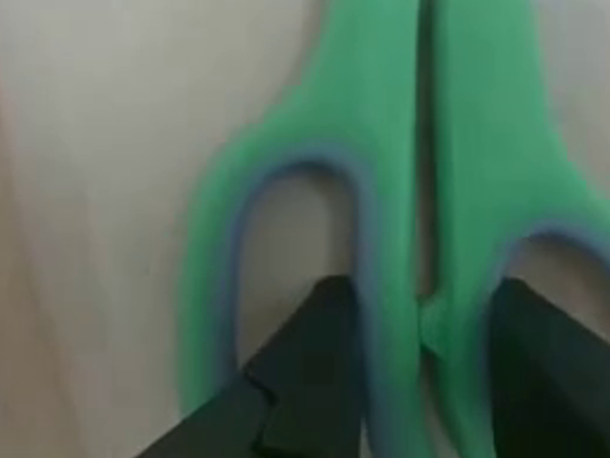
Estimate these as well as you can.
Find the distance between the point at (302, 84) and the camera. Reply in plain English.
From the lens, the point at (302, 84) is about 0.103 meters away.

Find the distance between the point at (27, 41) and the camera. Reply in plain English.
From the lens, the point at (27, 41) is about 0.099 meters away.

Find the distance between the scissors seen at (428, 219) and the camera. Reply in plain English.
From the lens, the scissors seen at (428, 219) is about 0.109 meters away.

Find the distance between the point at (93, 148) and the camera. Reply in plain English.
From the lens, the point at (93, 148) is about 0.101 meters away.

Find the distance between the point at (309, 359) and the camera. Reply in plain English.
From the lens, the point at (309, 359) is about 0.080 meters away.

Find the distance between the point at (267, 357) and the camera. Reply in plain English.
From the lens, the point at (267, 357) is about 0.081 meters away.

